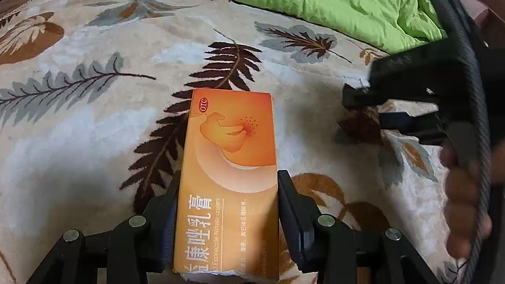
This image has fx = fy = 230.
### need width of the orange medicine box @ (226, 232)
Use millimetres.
43

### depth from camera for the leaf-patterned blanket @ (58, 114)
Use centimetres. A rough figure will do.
15

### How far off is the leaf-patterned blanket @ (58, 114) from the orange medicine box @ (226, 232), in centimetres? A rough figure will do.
16

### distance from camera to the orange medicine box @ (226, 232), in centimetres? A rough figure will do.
9

